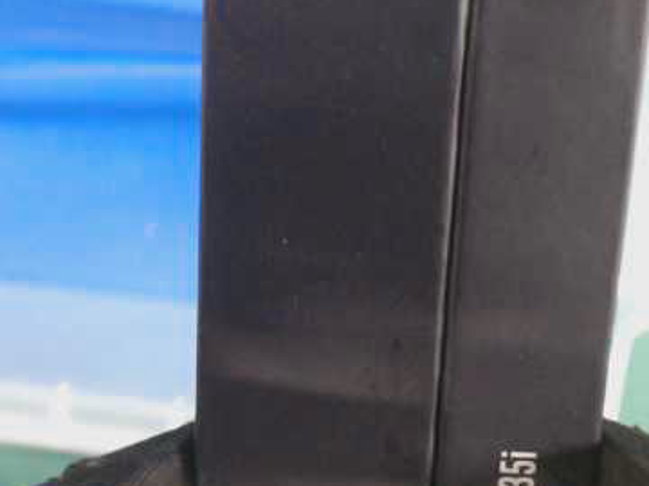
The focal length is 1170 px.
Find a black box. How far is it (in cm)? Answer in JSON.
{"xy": [557, 27], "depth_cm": 13.2}
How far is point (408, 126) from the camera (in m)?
0.13
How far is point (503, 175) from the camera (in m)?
0.14
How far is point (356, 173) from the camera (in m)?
0.14
